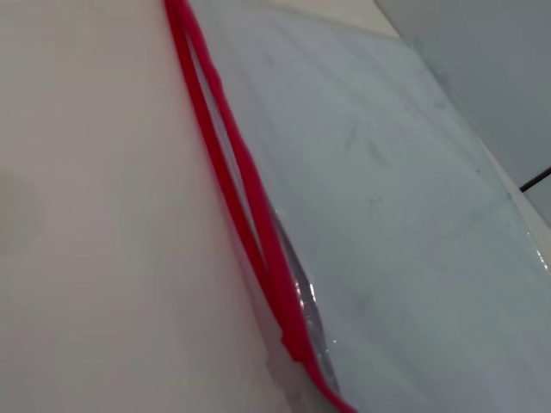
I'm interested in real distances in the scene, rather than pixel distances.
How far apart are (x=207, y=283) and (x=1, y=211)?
7.5 centimetres

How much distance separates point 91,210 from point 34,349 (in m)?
0.054

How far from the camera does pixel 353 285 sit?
0.237m

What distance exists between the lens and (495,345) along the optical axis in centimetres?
26.4

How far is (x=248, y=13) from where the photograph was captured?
1.031ft

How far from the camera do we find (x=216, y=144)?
0.798 ft

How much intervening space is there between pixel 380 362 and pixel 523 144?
0.216 metres

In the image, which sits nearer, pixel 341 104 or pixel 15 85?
pixel 15 85

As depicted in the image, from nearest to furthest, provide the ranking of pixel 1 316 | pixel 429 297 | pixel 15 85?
pixel 1 316
pixel 15 85
pixel 429 297

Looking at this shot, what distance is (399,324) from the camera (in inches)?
9.39

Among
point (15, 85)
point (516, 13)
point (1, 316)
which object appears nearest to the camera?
point (1, 316)

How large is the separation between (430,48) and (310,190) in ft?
0.655

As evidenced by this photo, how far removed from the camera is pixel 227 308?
199mm

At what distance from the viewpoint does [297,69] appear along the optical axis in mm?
309

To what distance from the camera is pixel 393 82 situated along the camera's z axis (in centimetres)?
35.9

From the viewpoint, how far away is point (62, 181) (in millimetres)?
194

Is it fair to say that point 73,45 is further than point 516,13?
No

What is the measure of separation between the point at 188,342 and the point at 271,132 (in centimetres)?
12.2

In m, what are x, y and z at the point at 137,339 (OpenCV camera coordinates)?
(-0.048, 0.044, 0.176)

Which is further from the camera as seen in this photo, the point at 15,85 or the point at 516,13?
the point at 516,13

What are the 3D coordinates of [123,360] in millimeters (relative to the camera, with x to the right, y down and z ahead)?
(-51, 50, 170)

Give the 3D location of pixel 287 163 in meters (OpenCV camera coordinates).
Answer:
(0.003, -0.022, 0.260)

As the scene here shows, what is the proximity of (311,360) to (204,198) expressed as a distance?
3.15 inches
